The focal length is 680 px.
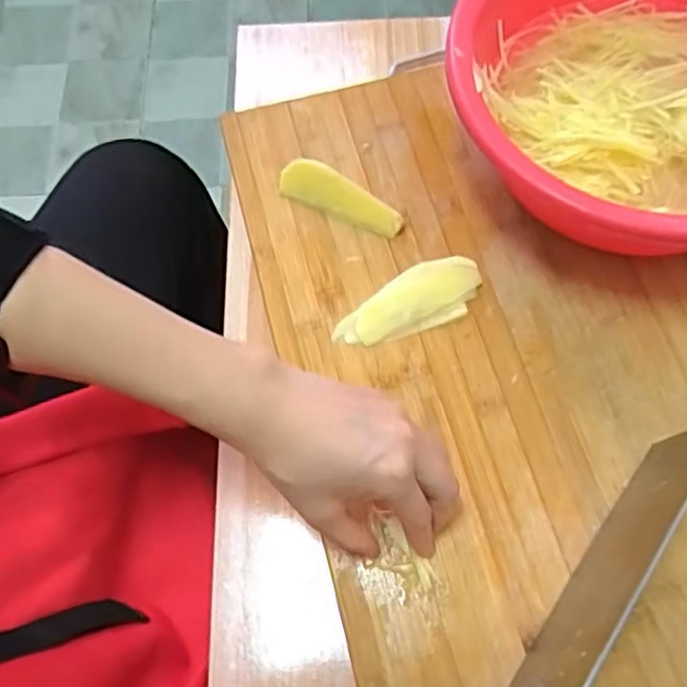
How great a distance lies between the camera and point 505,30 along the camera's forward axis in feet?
1.66

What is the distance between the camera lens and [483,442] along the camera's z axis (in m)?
0.42

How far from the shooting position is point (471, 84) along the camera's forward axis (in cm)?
43.1

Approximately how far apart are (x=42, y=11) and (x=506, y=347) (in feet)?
4.67

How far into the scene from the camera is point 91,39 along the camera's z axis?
1445 mm

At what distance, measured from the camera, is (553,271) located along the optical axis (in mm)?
469

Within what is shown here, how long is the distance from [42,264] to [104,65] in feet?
4.09

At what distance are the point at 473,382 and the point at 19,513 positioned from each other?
28.6cm

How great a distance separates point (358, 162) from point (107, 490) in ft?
0.96

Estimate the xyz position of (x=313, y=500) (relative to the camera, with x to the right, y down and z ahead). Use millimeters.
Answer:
(-15, 81, 345)

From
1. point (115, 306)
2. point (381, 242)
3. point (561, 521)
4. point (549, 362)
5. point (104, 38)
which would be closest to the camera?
point (115, 306)

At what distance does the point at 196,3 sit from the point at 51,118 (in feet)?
1.26

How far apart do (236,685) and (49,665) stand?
0.337 feet

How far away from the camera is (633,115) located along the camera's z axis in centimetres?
47.7

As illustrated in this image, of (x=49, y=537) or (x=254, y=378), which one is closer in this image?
(x=254, y=378)

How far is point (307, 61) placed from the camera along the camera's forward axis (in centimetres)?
61.1

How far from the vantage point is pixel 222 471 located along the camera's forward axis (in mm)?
431

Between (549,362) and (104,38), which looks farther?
(104,38)

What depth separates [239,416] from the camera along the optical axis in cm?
32.7

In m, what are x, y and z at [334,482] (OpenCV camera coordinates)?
(-0.004, 0.069, 0.336)

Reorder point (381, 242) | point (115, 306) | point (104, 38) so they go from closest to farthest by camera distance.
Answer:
point (115, 306) → point (381, 242) → point (104, 38)

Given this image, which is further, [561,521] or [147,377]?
[561,521]

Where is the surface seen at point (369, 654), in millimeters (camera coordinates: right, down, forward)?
(15, 177, 374)
